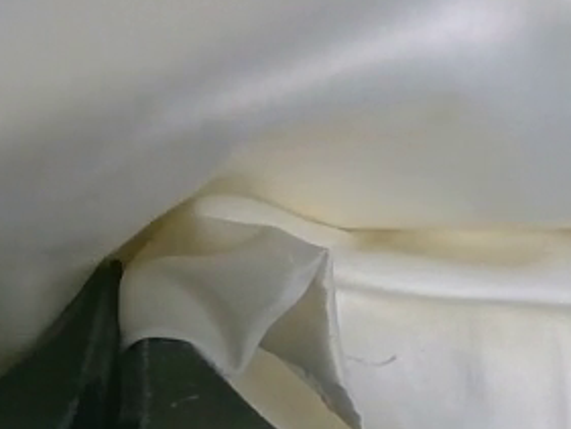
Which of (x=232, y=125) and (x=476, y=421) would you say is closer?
(x=232, y=125)

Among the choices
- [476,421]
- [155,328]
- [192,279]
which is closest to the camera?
[155,328]

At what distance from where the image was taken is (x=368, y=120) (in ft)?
0.530

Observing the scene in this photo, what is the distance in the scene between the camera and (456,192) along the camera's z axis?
0.183 m

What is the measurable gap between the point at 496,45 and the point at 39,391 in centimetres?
12.4

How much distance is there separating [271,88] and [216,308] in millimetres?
43

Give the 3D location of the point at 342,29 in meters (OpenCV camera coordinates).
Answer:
(0.010, -0.036, 0.155)

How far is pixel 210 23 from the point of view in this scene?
0.460 feet

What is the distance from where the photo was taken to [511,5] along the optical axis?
0.564 feet

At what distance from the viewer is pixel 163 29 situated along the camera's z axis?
13.5 centimetres

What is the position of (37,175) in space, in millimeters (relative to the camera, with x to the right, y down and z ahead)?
(-41, -6, 128)

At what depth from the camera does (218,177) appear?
0.499 feet

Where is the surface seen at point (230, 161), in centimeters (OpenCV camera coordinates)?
(-1.1, -1.0, 15.1)

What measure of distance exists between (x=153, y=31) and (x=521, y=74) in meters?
0.084

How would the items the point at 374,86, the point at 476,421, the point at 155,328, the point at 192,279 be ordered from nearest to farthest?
1. the point at 155,328
2. the point at 192,279
3. the point at 374,86
4. the point at 476,421

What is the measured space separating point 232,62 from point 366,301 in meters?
0.062

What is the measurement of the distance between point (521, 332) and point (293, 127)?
0.274 ft

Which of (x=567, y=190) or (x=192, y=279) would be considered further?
(x=567, y=190)

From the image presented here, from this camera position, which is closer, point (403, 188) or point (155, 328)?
point (155, 328)

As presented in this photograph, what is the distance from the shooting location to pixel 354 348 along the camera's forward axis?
0.174 meters

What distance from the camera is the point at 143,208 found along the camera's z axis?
0.145 metres

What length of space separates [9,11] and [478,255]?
117 millimetres

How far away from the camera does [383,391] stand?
7.09 inches
